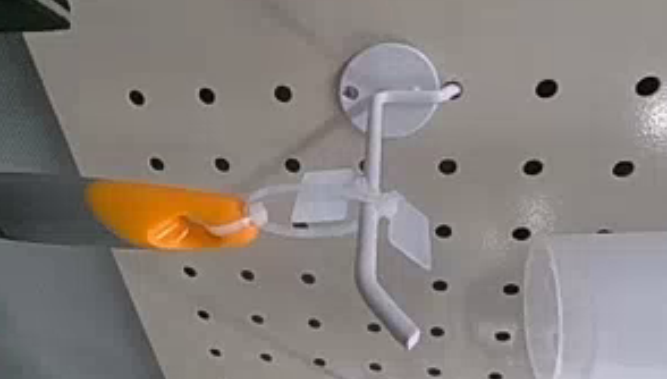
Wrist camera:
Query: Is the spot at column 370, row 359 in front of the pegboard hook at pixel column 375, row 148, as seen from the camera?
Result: No.
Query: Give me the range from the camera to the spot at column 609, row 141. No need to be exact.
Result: 17 cm.
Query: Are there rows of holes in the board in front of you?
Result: Yes, the board has many rows of dark round holes.
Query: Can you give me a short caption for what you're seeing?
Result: Zip ties looped around a white pegboard hook
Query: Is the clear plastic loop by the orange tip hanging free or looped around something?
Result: It is looped around the white metal hook.
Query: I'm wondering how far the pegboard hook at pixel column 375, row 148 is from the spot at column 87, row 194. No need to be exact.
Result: 8 cm.
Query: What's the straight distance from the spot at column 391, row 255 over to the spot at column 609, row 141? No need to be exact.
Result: 9 cm.
